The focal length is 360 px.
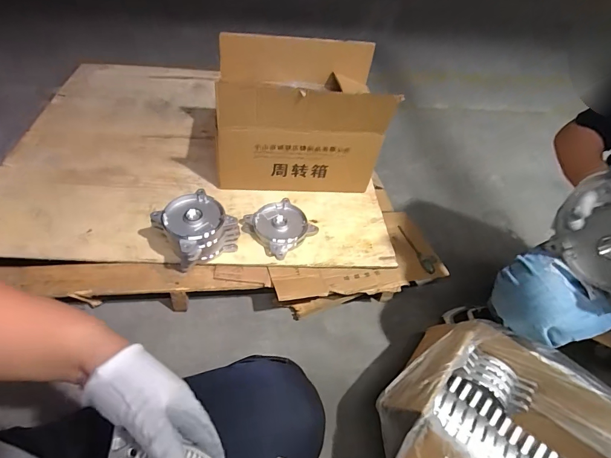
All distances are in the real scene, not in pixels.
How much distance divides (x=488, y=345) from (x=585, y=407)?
16.9 cm

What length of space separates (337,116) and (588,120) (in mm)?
493

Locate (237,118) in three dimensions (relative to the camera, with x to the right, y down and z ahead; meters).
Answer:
(-0.162, -0.259, 0.843)

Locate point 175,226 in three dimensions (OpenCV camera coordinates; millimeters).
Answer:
(-283, -7, 769)

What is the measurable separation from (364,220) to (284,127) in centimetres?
32.3

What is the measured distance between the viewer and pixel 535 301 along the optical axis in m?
0.603

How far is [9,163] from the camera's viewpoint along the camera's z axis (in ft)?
3.034

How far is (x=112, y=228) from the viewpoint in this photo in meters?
0.865

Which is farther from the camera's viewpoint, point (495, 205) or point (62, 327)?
point (495, 205)

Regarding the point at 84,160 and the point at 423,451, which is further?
the point at 84,160

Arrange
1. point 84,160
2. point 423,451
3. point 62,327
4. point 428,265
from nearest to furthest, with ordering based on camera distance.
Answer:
point 62,327, point 423,451, point 428,265, point 84,160

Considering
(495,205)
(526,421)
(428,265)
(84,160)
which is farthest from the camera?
(495,205)

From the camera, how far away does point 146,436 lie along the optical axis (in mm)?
254

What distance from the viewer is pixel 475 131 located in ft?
5.260

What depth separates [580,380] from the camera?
2.163 ft

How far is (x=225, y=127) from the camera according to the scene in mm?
863

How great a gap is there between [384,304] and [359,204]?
27.7 cm

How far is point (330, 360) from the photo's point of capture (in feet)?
2.744

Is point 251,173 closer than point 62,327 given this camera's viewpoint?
No

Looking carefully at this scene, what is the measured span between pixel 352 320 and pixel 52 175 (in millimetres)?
890

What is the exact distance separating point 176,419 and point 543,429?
76.7cm

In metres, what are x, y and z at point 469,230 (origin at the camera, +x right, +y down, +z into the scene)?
(0.497, 0.004, 1.151)

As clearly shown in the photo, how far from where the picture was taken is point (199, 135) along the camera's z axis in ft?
3.803
